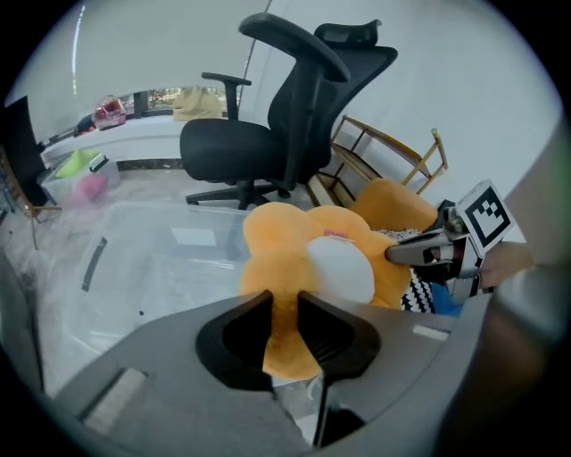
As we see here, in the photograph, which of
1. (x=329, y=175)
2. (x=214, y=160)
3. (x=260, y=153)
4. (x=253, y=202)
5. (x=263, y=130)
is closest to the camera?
(x=214, y=160)

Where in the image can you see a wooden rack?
(393, 152)

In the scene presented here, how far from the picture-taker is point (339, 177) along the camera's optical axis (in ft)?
3.889

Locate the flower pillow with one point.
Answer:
(303, 268)

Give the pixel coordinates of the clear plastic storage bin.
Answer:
(116, 259)

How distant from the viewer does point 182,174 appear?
835mm

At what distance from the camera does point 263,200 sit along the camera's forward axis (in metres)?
0.701

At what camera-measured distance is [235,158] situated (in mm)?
304

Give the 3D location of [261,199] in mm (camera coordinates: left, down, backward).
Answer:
(129, -153, -699)

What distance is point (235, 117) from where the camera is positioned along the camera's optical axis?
1.847 feet

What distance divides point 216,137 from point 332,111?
390mm

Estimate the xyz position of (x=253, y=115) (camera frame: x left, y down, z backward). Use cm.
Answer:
(21.1, -73.4, -71.9)

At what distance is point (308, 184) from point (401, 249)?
1083 mm

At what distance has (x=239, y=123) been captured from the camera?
0.510 metres

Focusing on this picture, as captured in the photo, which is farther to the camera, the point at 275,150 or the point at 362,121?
the point at 362,121

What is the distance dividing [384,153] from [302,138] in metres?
0.939

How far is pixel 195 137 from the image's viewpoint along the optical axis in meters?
0.334

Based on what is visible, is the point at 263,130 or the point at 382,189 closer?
the point at 382,189

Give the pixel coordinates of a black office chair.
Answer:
(277, 134)

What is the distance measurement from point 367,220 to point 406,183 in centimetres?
36.1

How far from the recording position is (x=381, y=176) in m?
0.859
